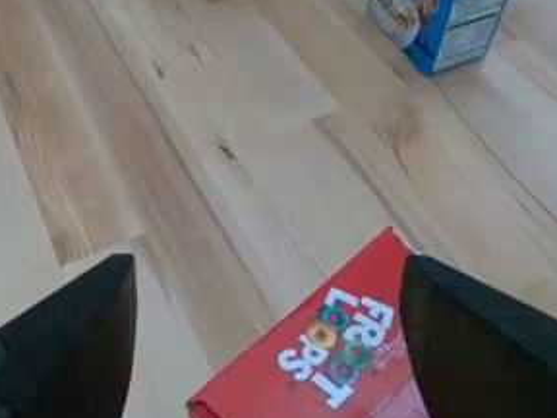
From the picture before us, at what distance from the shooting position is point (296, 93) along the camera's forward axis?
0.37 meters

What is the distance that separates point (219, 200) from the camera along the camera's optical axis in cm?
32.5

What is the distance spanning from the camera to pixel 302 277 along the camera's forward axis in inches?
11.84

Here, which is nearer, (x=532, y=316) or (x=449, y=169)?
(x=532, y=316)

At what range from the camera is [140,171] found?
1.097 feet

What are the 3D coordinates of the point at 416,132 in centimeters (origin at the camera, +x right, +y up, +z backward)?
(7.6, 4.3, -35.7)

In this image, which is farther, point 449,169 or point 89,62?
point 89,62

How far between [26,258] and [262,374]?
0.653 feet

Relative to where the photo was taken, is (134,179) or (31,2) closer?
(134,179)

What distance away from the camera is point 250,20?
41.0 cm

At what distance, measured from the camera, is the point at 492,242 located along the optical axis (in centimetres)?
31.6

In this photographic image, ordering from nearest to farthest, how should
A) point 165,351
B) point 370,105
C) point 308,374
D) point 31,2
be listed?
point 308,374, point 165,351, point 370,105, point 31,2

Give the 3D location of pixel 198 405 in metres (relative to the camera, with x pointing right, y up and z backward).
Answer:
(-0.018, -0.043, -0.139)

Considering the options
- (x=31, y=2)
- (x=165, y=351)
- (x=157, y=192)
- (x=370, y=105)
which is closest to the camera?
(x=165, y=351)

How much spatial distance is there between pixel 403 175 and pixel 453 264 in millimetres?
56

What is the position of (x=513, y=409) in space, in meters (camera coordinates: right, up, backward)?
(0.027, -0.023, -0.076)

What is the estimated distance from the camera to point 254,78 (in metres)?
0.38

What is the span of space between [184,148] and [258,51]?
9.1cm

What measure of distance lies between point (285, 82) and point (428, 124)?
8.7cm

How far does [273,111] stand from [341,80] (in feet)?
0.16

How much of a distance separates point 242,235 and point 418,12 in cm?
16.9

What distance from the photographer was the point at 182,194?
1.070 ft

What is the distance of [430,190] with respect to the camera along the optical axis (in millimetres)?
334
